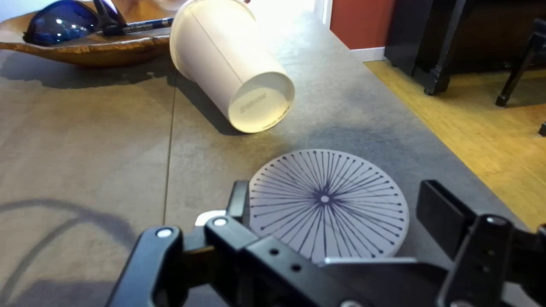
Quick one: depth of the round white coaster near (325, 205)? -> Approx. 19.5 cm
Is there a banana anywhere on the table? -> No, there is no banana on the table.
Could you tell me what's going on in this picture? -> A black gripper reaches over a grey tabletop holding a round disc with a pattern of radiating lines, a tilted pale cup and a wooden bowl with sunglasses or similar dark shiny items in it.
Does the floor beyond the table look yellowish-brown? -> Yes, it does.
